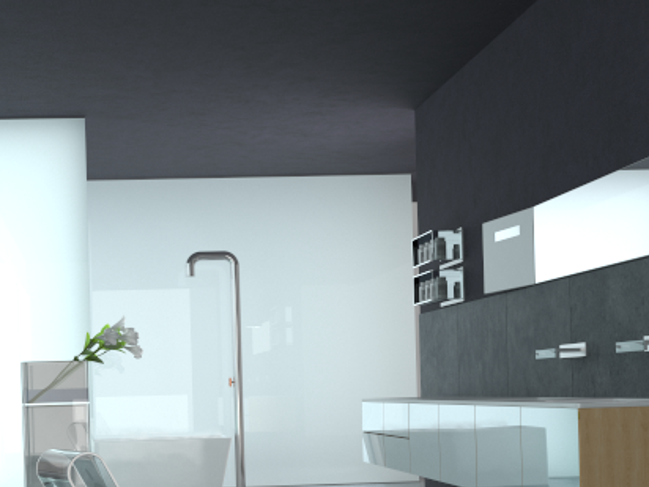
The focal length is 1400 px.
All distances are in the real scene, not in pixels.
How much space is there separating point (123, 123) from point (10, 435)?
10.5 feet

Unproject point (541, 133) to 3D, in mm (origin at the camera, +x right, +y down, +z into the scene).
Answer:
(1460, -734, 9874)

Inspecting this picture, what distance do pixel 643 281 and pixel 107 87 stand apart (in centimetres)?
555

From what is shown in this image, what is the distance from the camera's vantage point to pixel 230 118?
13.6 m

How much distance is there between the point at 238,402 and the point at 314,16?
701cm

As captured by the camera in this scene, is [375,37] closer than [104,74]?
Yes

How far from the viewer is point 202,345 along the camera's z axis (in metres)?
16.9

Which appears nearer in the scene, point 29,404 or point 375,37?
point 375,37

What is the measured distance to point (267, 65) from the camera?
1145cm

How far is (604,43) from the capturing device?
28.6ft

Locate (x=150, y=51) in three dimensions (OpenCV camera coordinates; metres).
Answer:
(-1.33, -1.46, 10.78)

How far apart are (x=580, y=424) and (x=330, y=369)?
10.3 meters

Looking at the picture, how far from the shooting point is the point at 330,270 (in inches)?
678

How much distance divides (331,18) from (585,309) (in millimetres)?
2809

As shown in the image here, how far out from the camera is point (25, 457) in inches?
468

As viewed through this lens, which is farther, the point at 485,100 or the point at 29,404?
the point at 29,404

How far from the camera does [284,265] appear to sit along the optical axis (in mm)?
17132

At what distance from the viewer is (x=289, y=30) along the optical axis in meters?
10.4

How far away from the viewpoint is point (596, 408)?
6.89 meters

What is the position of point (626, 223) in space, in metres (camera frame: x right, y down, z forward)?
(1.70, -0.10, 8.22)

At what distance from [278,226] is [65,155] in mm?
4585
